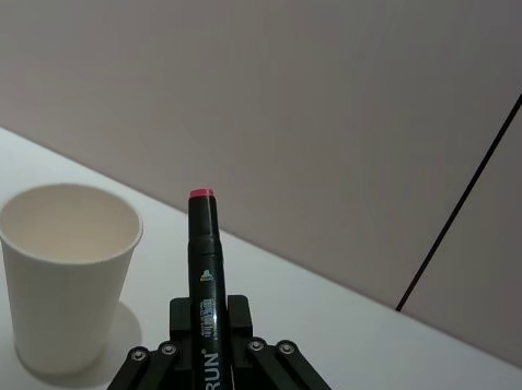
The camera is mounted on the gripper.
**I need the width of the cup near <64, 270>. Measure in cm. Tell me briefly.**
The real-world width of the cup near <64, 270> is close to 7.4cm.

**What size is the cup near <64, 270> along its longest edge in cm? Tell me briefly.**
At full length, the cup near <64, 270> measures close to 13.2cm.

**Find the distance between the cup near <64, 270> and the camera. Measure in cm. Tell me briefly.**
The estimated depth of the cup near <64, 270> from the camera is 24.0cm.

